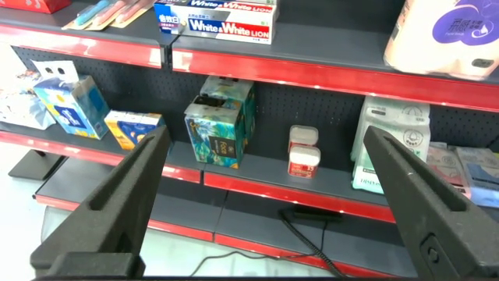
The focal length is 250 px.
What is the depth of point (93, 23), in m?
0.49
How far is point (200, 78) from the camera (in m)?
0.83
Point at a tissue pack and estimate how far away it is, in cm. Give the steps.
Pixel: (214, 114)
Endpoints: (187, 129), (243, 134)
Size in the image = √((243 - 187)² + (134 - 129)²) = 56 px
True size ≈ 14.9 cm
Depth = focal length × true size / size in the image = 250 × 14.9 / 56 = 66.5 cm
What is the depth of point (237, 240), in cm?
94.2
